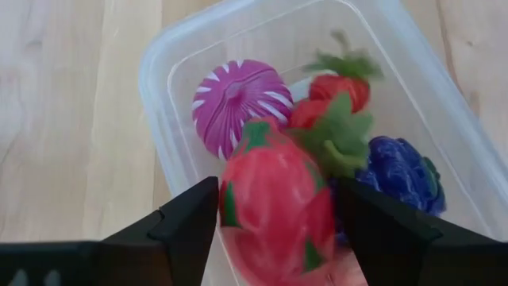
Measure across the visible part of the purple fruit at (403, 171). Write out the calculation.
Real size ≈ 3.6 cm
Opposite edges: (369, 155), (442, 189)
Size in pixels = √((442 - 369)² + (189 - 155)²) = 81 px
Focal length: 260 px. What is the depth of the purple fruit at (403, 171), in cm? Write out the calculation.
Depth = focal length × real size / size in pixels = 260 × 3.6 / 81 = 11.6 cm
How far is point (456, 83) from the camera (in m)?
0.156
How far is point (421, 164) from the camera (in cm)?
10.8
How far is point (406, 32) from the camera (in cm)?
16.5
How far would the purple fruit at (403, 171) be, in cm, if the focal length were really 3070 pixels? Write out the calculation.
Depth = focal length × real size / size in pixels = 3070 × 3.6 / 81 = 136.4 cm
